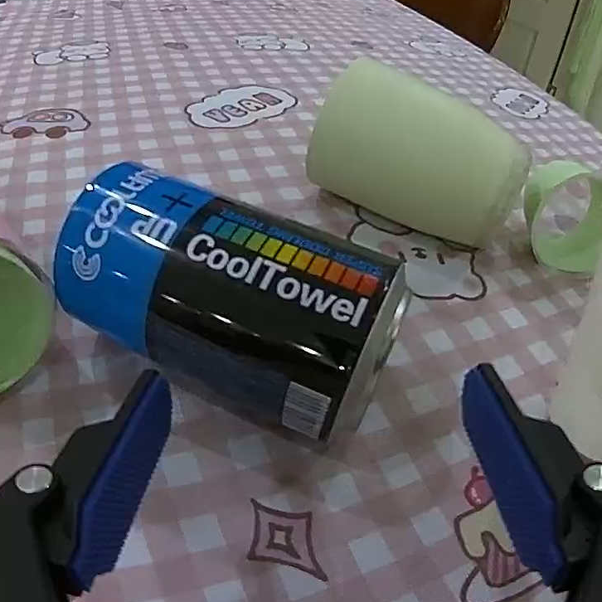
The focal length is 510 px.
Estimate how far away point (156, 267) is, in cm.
14.8
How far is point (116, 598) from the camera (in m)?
0.12
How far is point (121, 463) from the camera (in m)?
0.08
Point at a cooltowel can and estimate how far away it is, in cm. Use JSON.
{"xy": [266, 308], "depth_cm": 14.1}
